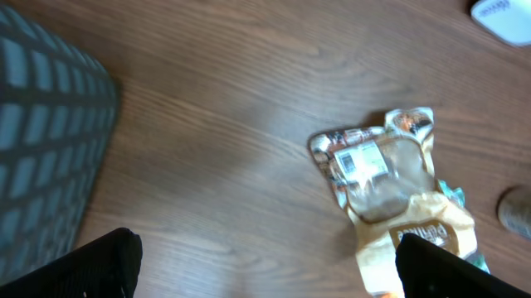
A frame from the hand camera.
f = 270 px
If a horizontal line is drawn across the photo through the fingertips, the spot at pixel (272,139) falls above it.
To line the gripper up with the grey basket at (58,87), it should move 14.4 centimeters left and 3.0 centimeters up.
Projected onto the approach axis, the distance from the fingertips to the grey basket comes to 11.5 centimeters.
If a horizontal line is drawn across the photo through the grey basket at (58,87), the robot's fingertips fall below it.
